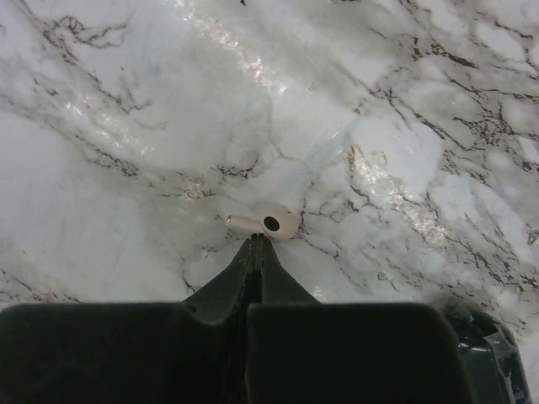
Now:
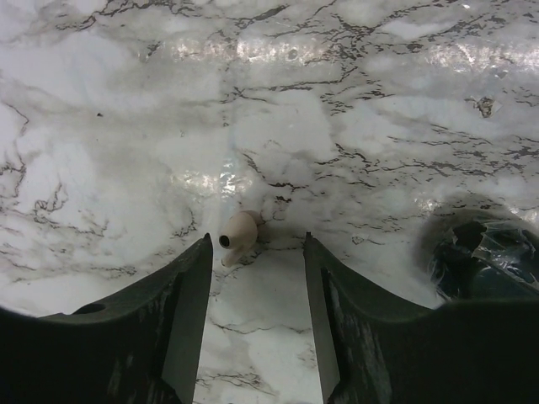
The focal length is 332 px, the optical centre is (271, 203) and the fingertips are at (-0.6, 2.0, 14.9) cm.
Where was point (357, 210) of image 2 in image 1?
[401, 253]
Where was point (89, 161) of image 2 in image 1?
[187, 34]
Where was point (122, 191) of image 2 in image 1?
[197, 88]
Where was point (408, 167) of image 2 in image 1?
[460, 244]
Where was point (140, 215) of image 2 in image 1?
[197, 124]
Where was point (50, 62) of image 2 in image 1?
out of view
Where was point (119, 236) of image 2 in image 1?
[150, 127]
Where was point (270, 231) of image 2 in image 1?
[317, 225]
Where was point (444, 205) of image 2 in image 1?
[460, 287]
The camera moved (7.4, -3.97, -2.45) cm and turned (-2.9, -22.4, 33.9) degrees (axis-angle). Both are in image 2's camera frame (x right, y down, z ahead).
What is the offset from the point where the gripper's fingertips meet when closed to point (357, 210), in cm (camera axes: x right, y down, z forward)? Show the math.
In image 1: (401, 253)
Lens distortion: small
Corrected for the turn = (401, 253) rotated by (2.9, 22.4, -33.9) degrees = (584, 99)
Disparity in x = 584 − 357 = 227 px
Pixels from centre = 584 − 271 = 313 px
Depth = (focal length × move right − pixels from centre × move ahead) ÷ disparity = (332 × 7.4 − 313 × (-2.45)) ÷ 227 = (2456.8 − (-766.85)) ÷ 227 = 3223.65 ÷ 227 = 14.2 cm
Right of the camera = (x − centre x) × depth ÷ focal length = (357 − 271) × 14.2 ÷ 332 = 3.7 cm
Down from the camera = (y − centre y) × depth ÷ focal length = (210 − 203) × 14.2 ÷ 332 = 0.3 cm
Offset = (right, down, depth) − fingertips = (3.7, 0.3, 14.2) − (-0.6, 2.0, 14.9) = (4.3, -1.7, -0.7) cm
Between the fingers? maybe
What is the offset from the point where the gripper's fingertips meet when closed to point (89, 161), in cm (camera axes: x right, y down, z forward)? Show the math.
In image 1: (187, 34)
Lens distortion: small
Corrected for the turn = (187, 34) rotated by (2.9, 22.4, -33.9) degrees = (230, 63)
Disparity in x = 230 − 89 = 141 px
Pixels from centre = 230 − 271 = -41 px
Depth = (focal length × move right − pixels from centre × move ahead) ÷ disparity = (332 × 7.4 − (-41) × (-2.45)) ÷ 141 = (2456.8 − 100.45) ÷ 141 = 2356.35 ÷ 141 = 16.7 cm
Right of the camera ≈ -9.3 cm
Down from the camera ≈ -2.2 cm
Offset = (right, down, depth) − fingertips = (-9.3, -2.2, 16.7) − (-0.6, 2.0, 14.9) = (-8.7, -4.2, 1.8) cm
Between the fingers? no
